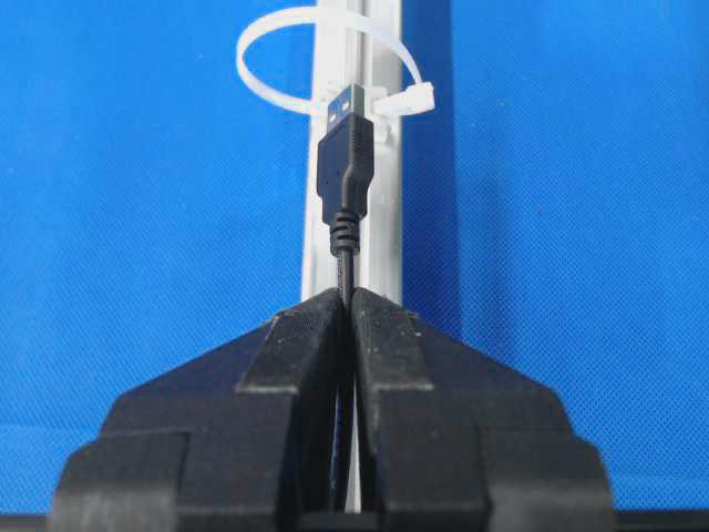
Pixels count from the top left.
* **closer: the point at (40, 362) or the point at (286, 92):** The point at (40, 362).
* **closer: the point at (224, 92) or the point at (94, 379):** The point at (94, 379).
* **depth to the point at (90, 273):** 9.3 inches.
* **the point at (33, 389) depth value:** 8.7 inches.
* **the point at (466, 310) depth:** 9.4 inches.
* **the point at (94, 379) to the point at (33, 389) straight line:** 0.7 inches.
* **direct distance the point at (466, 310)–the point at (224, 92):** 4.7 inches.
